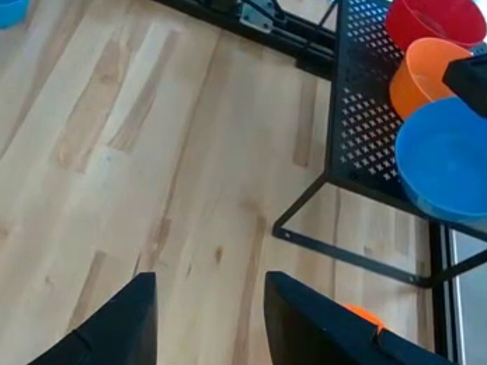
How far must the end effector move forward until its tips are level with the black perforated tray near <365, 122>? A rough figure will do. About 38 cm
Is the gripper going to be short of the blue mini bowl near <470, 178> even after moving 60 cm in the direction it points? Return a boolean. False
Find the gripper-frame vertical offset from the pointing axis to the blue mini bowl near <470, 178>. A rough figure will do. Down by 6 cm
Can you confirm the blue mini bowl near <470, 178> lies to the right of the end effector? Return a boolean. True
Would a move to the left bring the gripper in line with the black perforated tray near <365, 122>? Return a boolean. False
